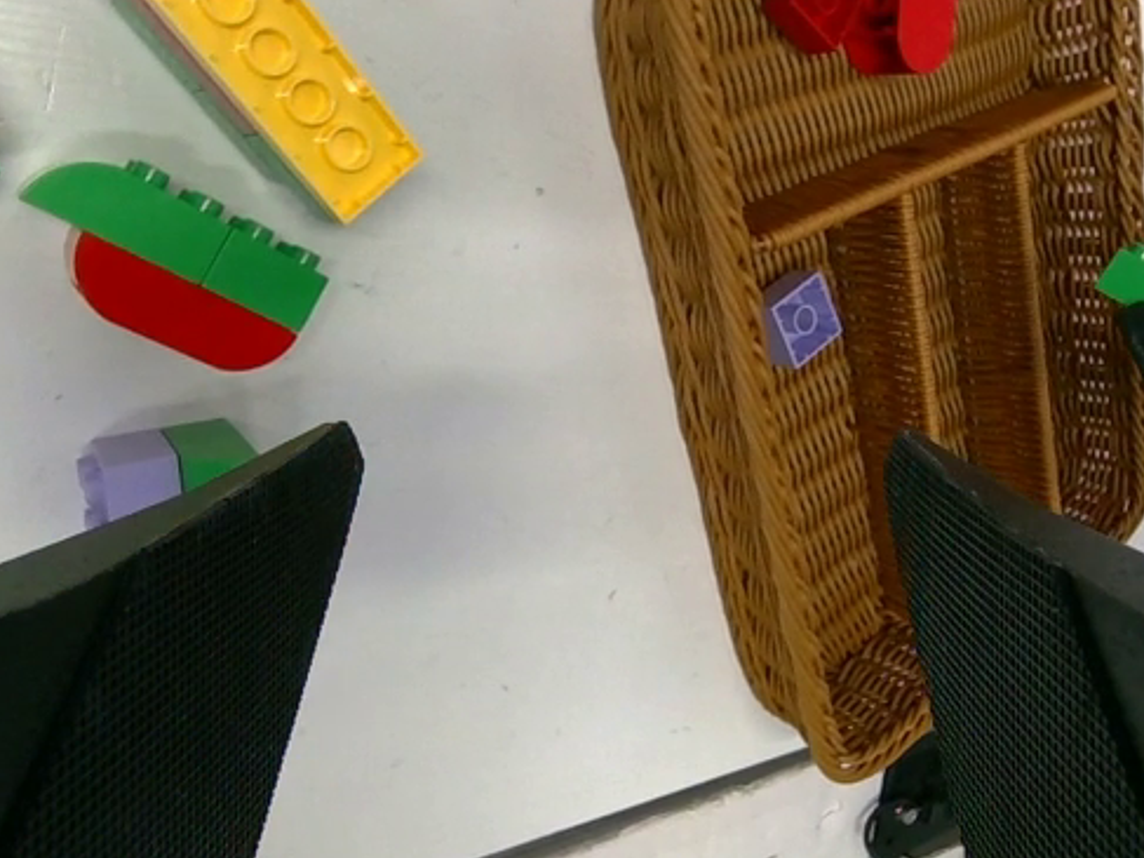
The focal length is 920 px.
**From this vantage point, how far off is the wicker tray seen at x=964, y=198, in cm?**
around 46.9 centimetres

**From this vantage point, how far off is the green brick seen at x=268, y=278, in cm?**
around 26.9 centimetres

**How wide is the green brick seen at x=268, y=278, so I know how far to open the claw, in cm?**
around 2.1 centimetres

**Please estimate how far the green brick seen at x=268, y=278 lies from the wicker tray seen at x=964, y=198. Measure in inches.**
around 13.4 inches

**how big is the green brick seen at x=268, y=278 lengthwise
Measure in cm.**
around 3.0 centimetres

